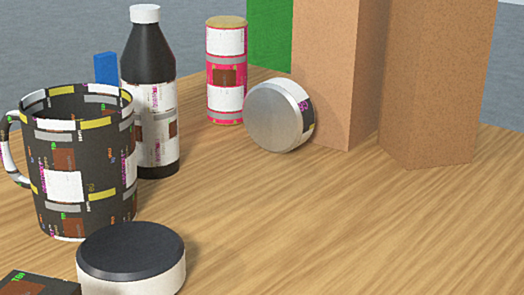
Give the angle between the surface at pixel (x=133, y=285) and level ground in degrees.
90
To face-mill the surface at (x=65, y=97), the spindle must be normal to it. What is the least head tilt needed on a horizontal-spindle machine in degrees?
0
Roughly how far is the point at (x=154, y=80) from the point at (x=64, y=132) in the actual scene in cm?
14
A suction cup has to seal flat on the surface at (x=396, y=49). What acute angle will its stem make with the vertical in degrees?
90
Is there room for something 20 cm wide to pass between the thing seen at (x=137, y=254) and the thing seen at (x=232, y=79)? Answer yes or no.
Yes
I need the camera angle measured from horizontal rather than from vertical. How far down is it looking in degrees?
24
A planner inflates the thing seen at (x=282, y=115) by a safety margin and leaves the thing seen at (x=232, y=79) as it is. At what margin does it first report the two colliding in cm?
4
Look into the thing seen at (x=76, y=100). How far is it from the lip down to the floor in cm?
11
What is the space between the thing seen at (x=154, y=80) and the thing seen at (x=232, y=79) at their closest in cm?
11
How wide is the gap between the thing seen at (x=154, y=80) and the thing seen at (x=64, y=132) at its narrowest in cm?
4
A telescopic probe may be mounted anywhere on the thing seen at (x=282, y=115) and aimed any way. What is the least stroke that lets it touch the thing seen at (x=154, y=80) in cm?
9
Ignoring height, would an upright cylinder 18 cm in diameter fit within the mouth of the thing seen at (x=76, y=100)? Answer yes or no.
No
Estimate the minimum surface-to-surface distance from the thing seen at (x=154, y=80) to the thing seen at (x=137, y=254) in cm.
14
